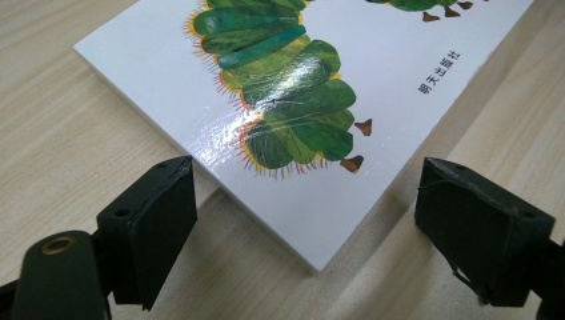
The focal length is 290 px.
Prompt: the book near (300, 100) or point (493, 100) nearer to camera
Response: book near (300, 100)

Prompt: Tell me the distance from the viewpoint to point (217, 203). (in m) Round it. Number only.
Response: 0.11

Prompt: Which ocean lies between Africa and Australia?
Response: The Indian Ocean lies between Africa and Australia.

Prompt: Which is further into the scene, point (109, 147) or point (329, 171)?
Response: point (109, 147)

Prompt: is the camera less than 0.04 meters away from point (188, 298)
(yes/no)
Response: no

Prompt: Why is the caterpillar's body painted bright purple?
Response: It's green, not purple.

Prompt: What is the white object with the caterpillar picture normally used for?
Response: Reading

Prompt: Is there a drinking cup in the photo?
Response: No, there is no drinking cup in view.

